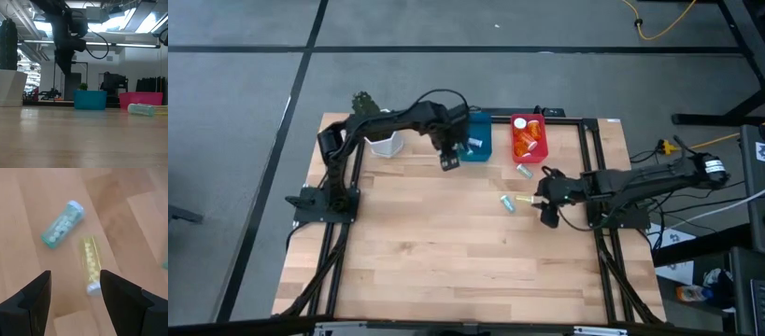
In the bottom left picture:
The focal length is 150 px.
The gap between the jaw tips and the yellowish vial at pixel column 89, row 263 is about 83 millimetres.
